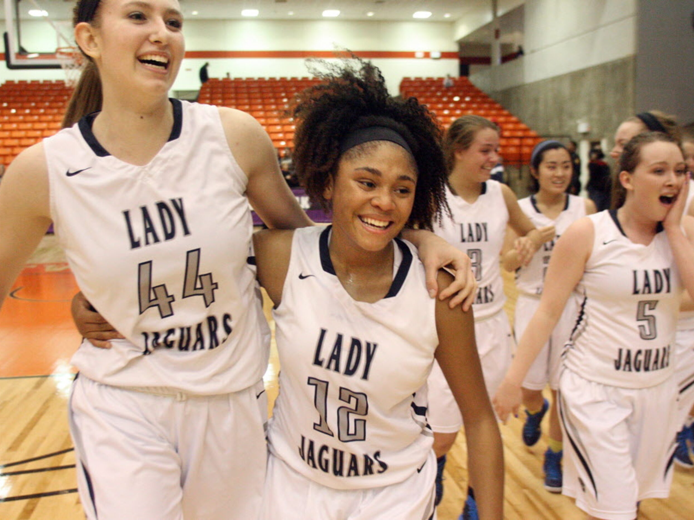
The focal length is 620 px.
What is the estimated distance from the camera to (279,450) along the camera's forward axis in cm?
173

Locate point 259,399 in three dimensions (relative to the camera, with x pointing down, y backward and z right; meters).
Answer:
(0.40, -1.79, -0.25)

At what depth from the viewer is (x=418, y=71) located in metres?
21.1

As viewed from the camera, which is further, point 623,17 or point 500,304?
point 623,17

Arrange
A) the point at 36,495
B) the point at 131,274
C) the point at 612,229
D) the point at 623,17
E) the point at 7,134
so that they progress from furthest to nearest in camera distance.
the point at 7,134 → the point at 623,17 → the point at 36,495 → the point at 612,229 → the point at 131,274

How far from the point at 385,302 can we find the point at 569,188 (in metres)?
4.09

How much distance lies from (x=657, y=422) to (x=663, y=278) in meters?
0.58

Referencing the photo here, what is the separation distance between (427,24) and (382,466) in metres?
21.3

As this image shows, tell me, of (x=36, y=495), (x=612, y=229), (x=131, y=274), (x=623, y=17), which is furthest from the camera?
(x=623, y=17)

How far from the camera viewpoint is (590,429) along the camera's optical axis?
97.4 inches

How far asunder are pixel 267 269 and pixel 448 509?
205cm

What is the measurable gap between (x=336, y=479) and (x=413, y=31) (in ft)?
69.0

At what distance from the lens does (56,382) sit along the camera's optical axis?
519 centimetres

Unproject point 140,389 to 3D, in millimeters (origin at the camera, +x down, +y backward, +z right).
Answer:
(334, -1608, -532)

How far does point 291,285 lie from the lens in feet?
5.45

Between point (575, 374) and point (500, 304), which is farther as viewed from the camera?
point (500, 304)

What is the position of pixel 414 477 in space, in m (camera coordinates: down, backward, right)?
(0.58, -1.66, 0.18)

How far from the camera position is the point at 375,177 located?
156 centimetres

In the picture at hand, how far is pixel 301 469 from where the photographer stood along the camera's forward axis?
1657mm

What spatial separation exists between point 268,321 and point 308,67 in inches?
210

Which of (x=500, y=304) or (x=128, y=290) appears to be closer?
(x=128, y=290)

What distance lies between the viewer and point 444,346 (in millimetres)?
1624

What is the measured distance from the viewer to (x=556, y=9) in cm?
1431
